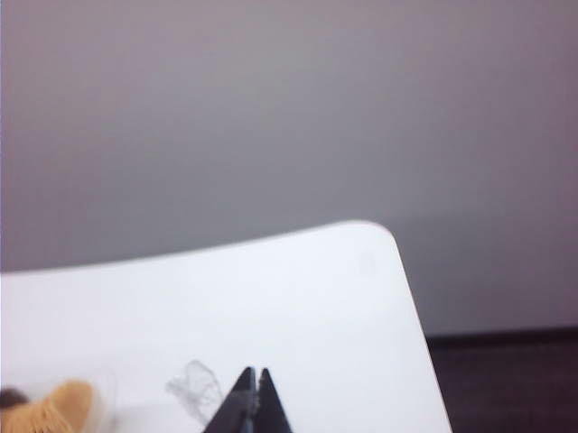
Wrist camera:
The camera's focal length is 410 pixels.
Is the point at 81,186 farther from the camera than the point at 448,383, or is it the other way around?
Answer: The point at 448,383
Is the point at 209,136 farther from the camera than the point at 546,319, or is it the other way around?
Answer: The point at 546,319
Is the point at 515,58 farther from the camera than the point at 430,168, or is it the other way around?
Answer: The point at 430,168
